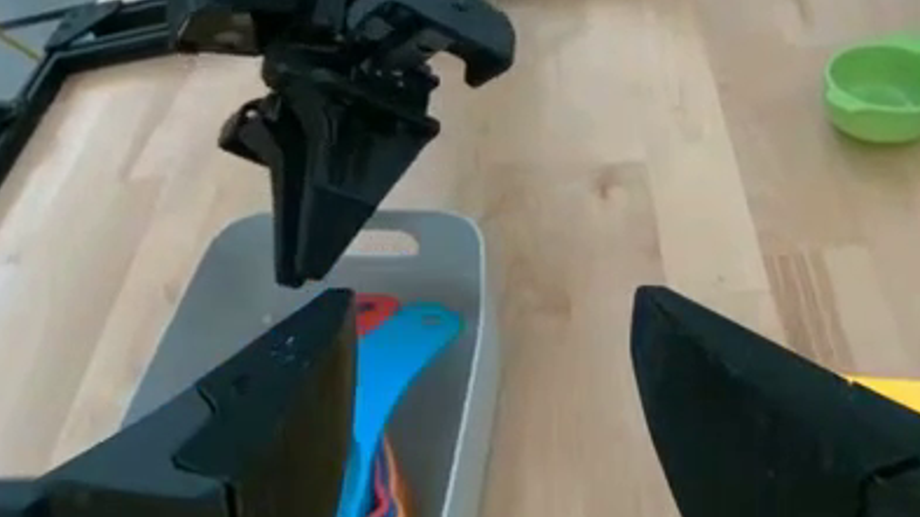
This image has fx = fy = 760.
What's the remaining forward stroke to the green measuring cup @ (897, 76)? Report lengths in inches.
11.6 in

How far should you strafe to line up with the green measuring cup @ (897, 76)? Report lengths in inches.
9.2 in right

